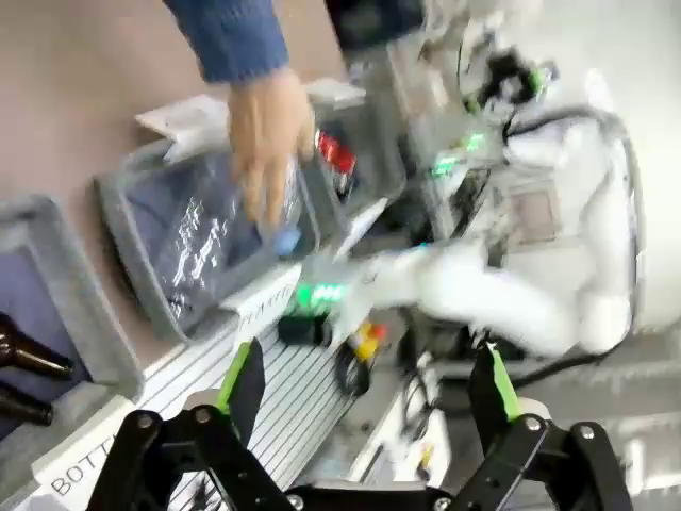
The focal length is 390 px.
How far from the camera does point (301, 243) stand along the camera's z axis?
61.5 centimetres

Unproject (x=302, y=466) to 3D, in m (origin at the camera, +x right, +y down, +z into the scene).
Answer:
(-0.095, 0.513, 0.867)

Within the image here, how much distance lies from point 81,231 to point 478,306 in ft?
2.181

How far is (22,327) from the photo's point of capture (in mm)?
310

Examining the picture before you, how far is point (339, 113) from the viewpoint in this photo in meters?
0.820

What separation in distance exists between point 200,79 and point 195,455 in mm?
587

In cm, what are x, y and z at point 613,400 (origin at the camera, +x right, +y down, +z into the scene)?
(211.6, 108.3, 232.2)

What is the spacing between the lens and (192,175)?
1.693 ft

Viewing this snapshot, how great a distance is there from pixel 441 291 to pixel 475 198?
1754 millimetres

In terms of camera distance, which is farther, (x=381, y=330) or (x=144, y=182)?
(x=381, y=330)

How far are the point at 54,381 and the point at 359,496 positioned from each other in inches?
16.49

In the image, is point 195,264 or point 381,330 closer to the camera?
point 195,264

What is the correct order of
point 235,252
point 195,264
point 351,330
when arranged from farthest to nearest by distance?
point 351,330, point 235,252, point 195,264

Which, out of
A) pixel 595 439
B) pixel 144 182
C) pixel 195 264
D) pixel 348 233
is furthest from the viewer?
pixel 348 233

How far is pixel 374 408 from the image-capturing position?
3.502 feet

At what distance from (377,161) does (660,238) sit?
3.529 metres

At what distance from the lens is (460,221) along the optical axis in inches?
80.05

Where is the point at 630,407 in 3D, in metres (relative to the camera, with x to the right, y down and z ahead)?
(2.157, 1.087, 2.142)

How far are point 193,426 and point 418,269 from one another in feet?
2.396

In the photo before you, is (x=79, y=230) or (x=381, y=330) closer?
(x=79, y=230)

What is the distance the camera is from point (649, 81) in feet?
7.550

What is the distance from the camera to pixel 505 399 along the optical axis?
104 millimetres

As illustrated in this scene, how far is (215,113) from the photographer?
0.470 m
